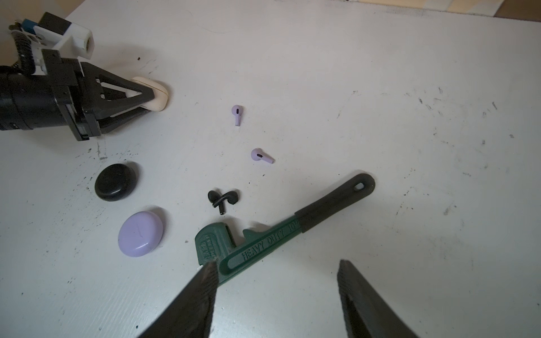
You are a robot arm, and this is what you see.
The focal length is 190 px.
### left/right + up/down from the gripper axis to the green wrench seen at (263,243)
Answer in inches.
0.5 in to the left, 3.3 in down

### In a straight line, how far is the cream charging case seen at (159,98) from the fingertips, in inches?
12.5 in

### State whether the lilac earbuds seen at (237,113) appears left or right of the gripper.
left

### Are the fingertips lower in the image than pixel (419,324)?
no

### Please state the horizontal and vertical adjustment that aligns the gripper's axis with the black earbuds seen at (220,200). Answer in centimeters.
6.9 cm to the left, 5.7 cm down

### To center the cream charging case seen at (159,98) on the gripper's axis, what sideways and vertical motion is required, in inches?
7.3 in to the left, 1.5 in up

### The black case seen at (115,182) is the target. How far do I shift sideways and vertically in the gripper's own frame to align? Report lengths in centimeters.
21.2 cm to the left, 4.6 cm down

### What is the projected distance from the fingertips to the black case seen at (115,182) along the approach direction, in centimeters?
15.6 cm

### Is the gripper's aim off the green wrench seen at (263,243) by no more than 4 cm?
no

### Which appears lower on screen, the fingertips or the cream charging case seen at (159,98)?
the fingertips

